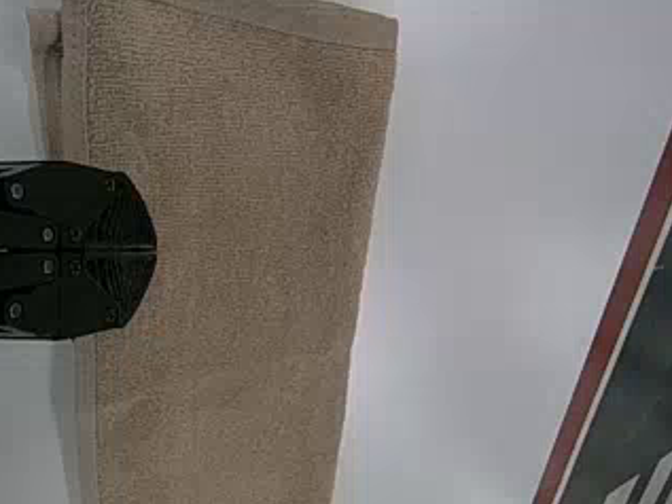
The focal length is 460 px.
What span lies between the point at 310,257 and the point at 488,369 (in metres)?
0.262

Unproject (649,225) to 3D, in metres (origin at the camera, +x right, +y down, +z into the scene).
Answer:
(1.667, -0.142, 2.525)

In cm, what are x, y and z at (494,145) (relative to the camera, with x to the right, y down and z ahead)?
(11.2, -7.6, 33.2)

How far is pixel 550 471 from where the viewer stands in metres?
3.043

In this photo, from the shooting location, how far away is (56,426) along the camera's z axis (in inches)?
8.74

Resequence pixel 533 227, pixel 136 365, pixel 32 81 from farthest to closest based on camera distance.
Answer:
pixel 533 227 → pixel 136 365 → pixel 32 81

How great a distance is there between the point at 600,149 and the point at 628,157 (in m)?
0.056

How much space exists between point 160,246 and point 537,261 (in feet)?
1.112

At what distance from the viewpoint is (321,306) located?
278 millimetres

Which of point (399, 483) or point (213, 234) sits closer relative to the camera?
point (213, 234)

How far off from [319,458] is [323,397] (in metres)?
0.054

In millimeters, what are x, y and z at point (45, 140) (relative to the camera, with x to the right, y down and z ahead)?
(-113, -43, 171)

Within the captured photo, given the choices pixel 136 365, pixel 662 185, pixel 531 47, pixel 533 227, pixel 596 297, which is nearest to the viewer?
pixel 136 365

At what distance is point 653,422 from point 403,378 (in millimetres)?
4468

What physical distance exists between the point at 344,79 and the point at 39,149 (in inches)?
5.72

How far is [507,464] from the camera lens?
0.549 m

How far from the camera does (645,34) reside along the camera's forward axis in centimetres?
38.7

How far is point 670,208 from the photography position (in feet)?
8.477

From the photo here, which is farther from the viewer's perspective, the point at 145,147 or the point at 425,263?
the point at 425,263

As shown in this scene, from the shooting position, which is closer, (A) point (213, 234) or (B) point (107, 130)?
(B) point (107, 130)

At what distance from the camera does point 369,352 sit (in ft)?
1.108

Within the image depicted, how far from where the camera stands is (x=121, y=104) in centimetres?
17.5

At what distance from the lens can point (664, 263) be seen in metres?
2.807
